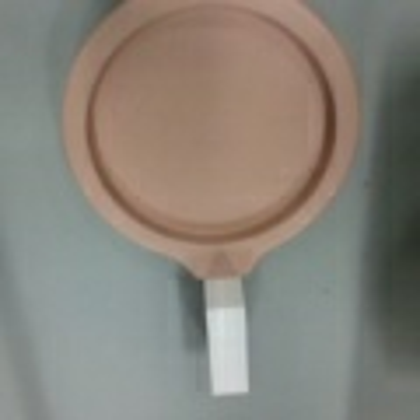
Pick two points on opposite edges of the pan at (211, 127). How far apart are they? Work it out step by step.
Actual span ≈ 11.6 cm
Edge pixels: (89, 197), (330, 197)
Span in the image = 330 − 89 = 241 px
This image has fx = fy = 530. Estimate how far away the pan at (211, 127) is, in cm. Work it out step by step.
Depth = focal length × actual span ÷ span in the image = 530 × 11.6 ÷ 241 = 25.5 cm
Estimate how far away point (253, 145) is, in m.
0.258
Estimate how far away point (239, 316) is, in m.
0.256
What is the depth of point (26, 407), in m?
0.332
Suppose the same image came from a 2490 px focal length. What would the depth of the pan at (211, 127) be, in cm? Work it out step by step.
Depth = focal length × actual span ÷ span in the image = 2490 × 11.6 ÷ 241 = 119.9 cm
